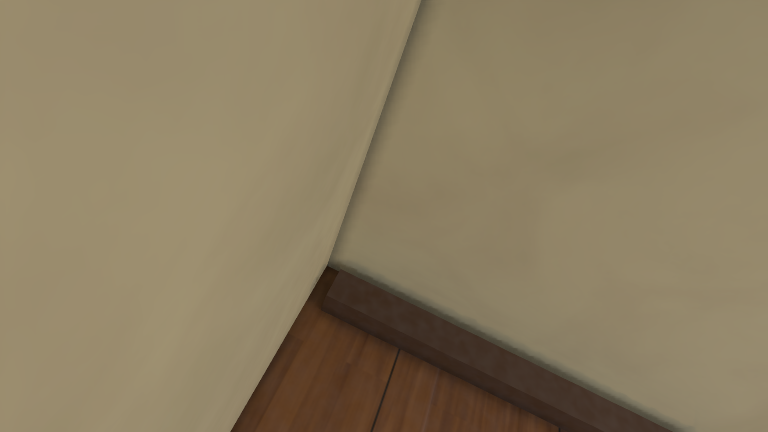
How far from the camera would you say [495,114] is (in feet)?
2.558

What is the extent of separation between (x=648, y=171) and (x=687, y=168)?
59mm

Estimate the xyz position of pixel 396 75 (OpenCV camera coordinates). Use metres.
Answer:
(0.025, -0.277, 0.794)

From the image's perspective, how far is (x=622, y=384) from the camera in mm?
1193

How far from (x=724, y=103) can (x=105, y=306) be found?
0.844m

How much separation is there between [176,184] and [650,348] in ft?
4.004

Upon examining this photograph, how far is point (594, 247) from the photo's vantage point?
2.974 ft

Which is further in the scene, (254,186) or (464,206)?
(464,206)

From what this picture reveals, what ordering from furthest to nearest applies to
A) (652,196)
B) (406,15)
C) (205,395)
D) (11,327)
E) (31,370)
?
1. (652,196)
2. (406,15)
3. (205,395)
4. (31,370)
5. (11,327)

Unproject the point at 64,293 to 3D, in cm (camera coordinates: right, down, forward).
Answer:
(-14.1, 3.4, 17.8)

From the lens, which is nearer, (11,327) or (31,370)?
(11,327)

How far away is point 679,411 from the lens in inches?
46.77

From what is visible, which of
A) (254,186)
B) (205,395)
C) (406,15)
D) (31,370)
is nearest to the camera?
(31,370)

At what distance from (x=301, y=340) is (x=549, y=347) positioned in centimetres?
72.4

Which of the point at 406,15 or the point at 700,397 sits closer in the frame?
the point at 406,15

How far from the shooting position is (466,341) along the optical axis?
116.5 cm

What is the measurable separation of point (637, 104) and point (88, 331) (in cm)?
79.4

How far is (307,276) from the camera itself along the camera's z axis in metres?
0.957

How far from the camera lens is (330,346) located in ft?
3.702

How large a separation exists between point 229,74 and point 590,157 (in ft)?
2.401

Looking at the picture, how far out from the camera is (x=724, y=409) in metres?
1.117

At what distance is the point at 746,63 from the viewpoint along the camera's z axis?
600 mm

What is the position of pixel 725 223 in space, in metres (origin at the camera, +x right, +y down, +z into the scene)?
(0.653, 0.014, 0.770)
